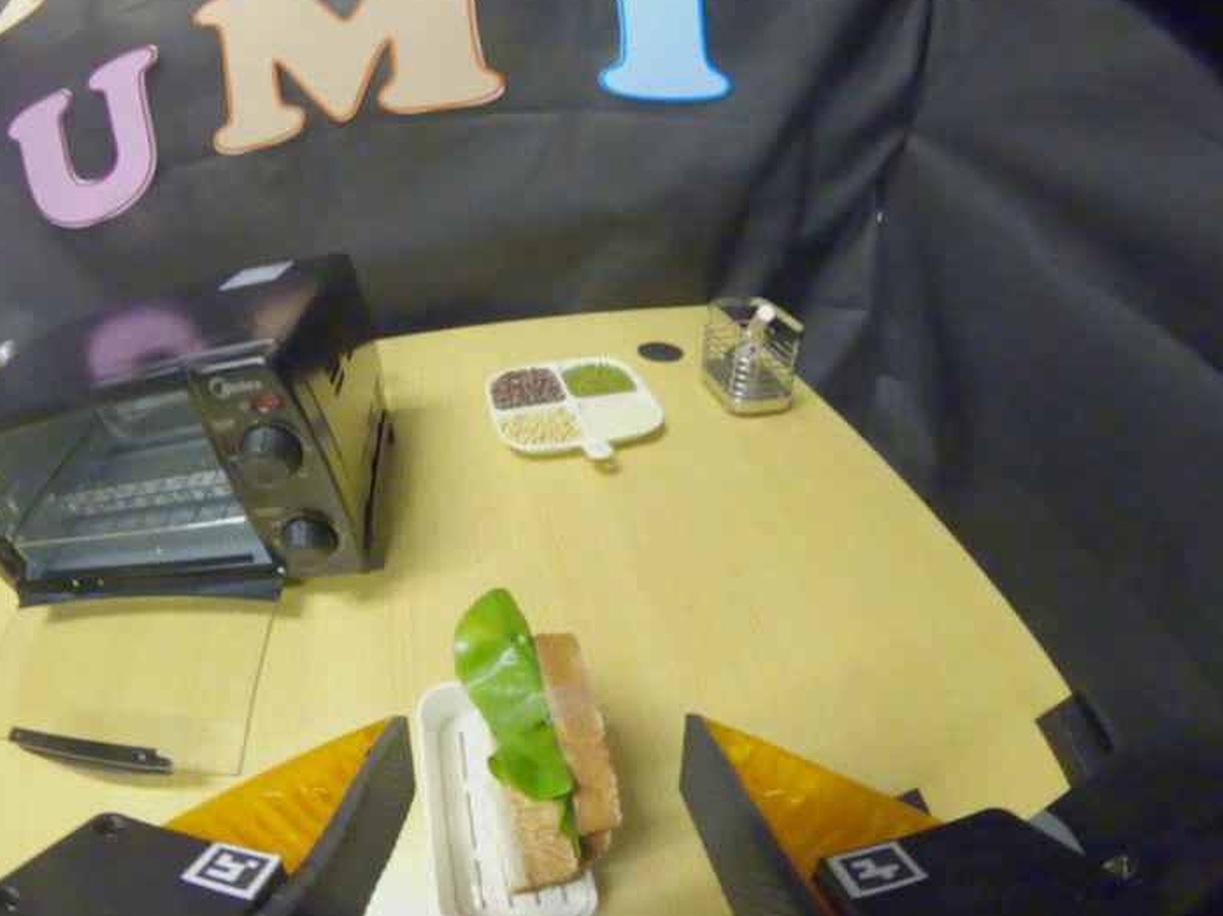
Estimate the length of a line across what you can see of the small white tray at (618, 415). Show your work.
Real size: about 16.0 cm
Edges: (492, 418), (658, 402)
Size in pixels = sqrt((658 - 492)^2 + (418 - 402)^2) = 167 px
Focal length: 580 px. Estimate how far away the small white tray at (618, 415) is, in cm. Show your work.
Depth = focal length * real size / size in pixels = 580 * 16.0 / 167 = 55.6 cm
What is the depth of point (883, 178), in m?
0.675
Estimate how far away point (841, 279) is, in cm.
79.9
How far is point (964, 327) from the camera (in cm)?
68.2
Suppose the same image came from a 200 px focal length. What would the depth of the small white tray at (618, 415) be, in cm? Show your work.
Depth = focal length * real size / size in pixels = 200 * 16.0 / 167 = 19.2 cm
